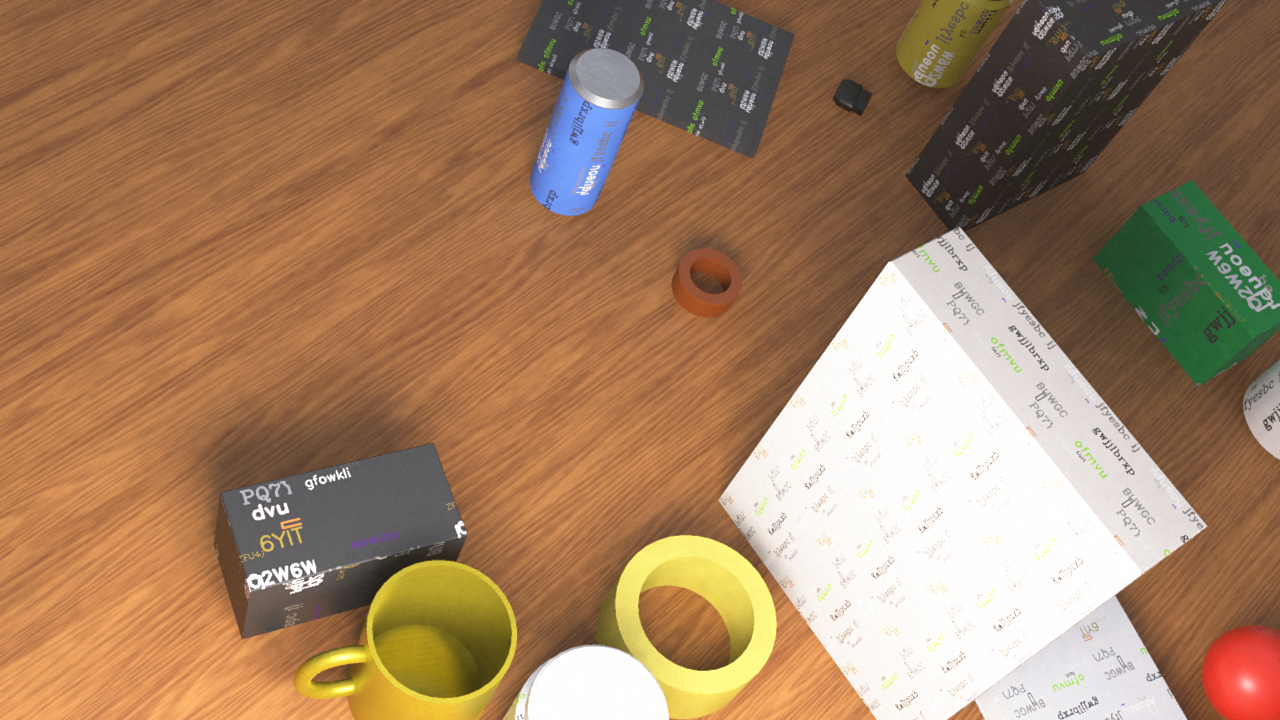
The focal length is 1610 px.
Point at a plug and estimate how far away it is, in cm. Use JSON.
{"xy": [851, 97], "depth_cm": 131.7}
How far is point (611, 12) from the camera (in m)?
1.294
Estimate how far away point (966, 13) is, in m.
1.282
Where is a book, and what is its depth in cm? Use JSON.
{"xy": [678, 57], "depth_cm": 128.8}
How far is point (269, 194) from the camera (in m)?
1.129
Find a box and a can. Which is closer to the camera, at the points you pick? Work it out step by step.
Box: at (949, 489), depth: about 89.2 cm
Can: at (586, 130), depth: about 110.2 cm
Depths: 89.2 < 110.2
Answer: box
